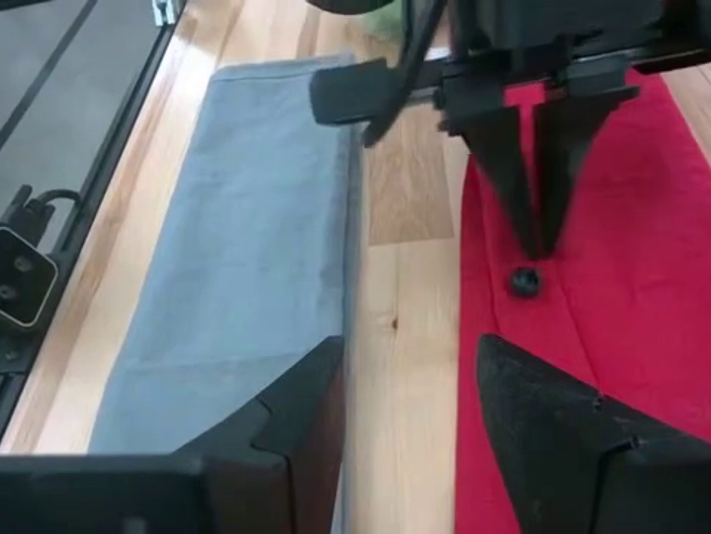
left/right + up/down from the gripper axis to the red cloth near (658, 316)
Right by 4.5 in / down by 1.4 in

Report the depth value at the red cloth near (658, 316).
Around 8.0 in

